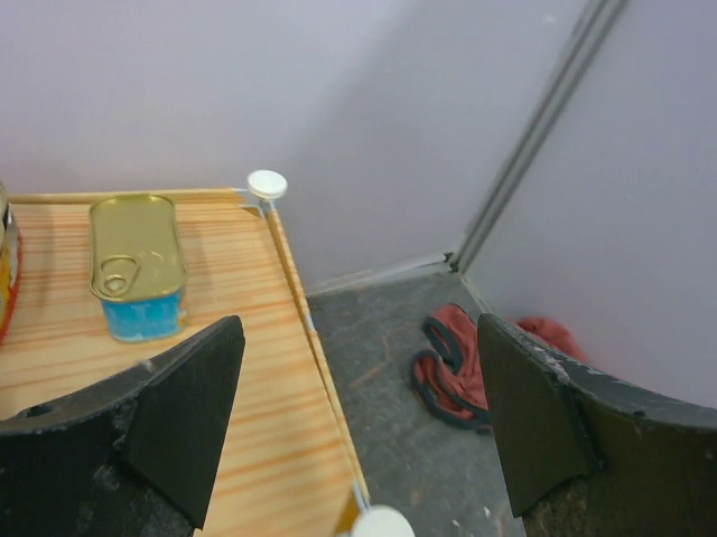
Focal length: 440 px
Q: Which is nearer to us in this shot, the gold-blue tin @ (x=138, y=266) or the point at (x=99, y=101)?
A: Pretty sure it's the gold-blue tin @ (x=138, y=266).
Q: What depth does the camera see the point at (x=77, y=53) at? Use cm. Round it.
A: Maybe 37 cm.
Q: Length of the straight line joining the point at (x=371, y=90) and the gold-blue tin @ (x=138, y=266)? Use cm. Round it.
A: About 35 cm.
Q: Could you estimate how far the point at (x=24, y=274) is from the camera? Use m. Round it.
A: 0.30 m or so.
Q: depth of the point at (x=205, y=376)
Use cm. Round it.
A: 11 cm, roughly.
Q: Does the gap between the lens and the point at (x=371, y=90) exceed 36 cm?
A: yes
